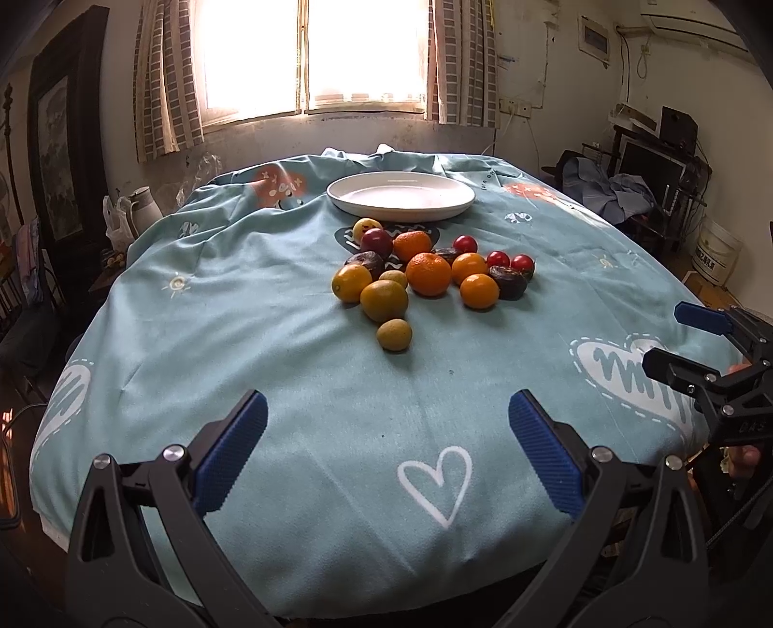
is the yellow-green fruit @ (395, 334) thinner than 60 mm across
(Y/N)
Y

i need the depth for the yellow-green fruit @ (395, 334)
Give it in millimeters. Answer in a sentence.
The yellow-green fruit @ (395, 334) sits 234 mm from the camera.

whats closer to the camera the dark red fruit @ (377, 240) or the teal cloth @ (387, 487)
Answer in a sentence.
In the comparison between the dark red fruit @ (377, 240) and the teal cloth @ (387, 487), the closer to the camera is the teal cloth.

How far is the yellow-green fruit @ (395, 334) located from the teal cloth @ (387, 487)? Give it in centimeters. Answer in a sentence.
The distance of the yellow-green fruit @ (395, 334) from the teal cloth @ (387, 487) is about 12.0 cm.

